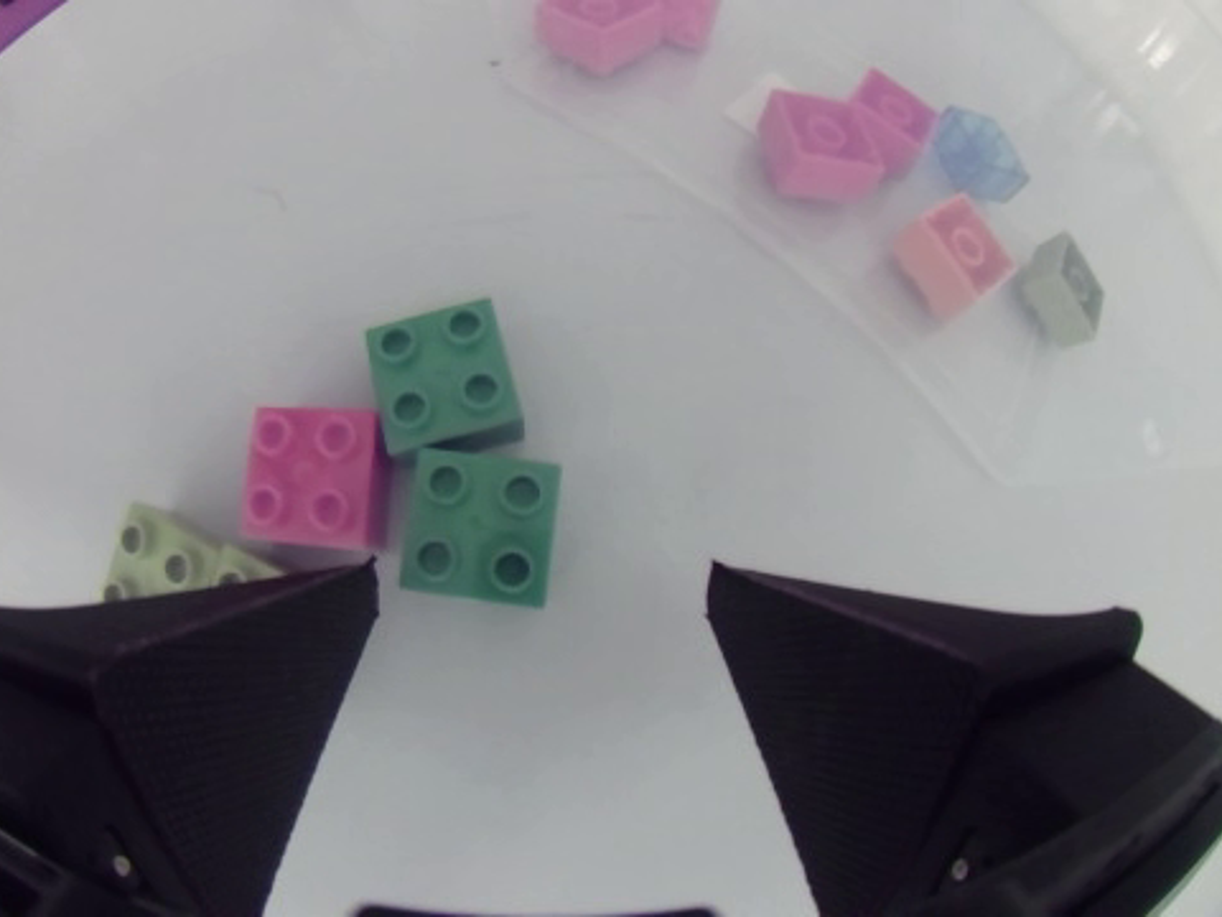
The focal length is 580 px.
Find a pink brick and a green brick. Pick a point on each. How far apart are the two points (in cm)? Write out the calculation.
Pink brick: at (314, 472), depth ~ 12.1 cm
Green brick: at (479, 531), depth ~ 11.8 cm
Gap across the image ~ 3.9 cm
Depth gap = 12.1 - 11.8 = 0.3 cm
Straight-line distance = sqrt(gap across the image**2 + depth gap**2) = sqrt(3.9**2 + 0.3**2) = 3.9 cm
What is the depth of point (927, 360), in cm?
15.5
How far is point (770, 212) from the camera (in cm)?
16.5
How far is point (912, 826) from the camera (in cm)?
4.3
